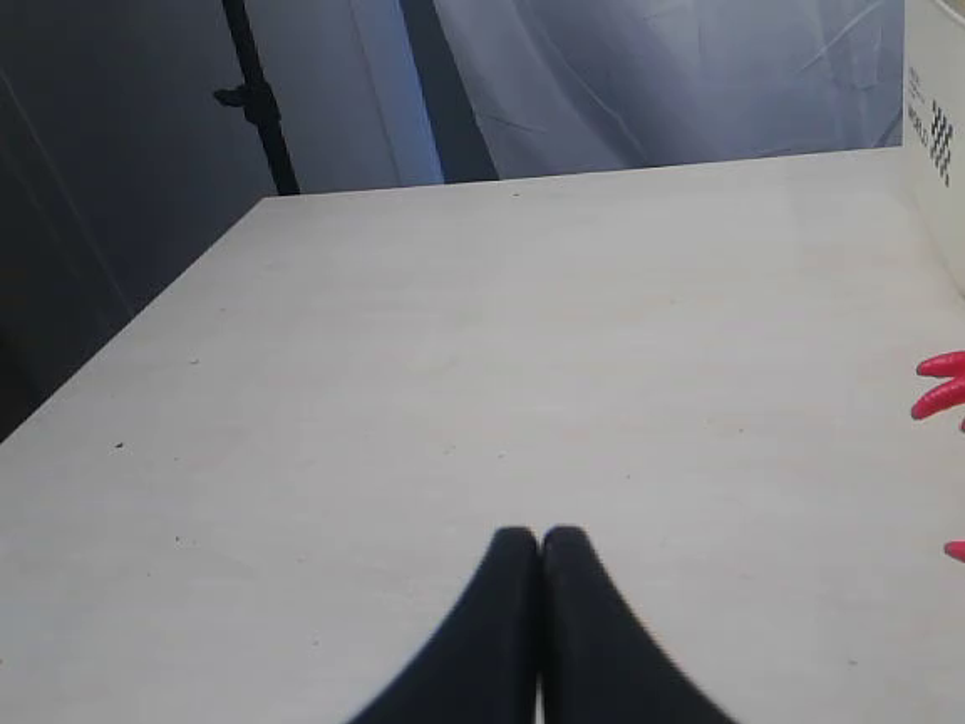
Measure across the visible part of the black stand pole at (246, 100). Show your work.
Actual span ≈ 4.1 cm
Edges: (230, 106), (272, 93)
Span in the image = sqrt((272 - 230)^2 + (106 - 93)^2) = 44 px
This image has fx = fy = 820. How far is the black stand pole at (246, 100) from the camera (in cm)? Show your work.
Distance from the camera = focal length * actual span / span in the image = 820 * 4.1 / 44 = 76.4 cm
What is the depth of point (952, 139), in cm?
43.6
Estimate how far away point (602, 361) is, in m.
0.46
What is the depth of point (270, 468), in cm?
42.5
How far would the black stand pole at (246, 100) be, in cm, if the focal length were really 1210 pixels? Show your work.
Distance from the camera = focal length * actual span / span in the image = 1210 * 4.1 / 44 = 112.8 cm
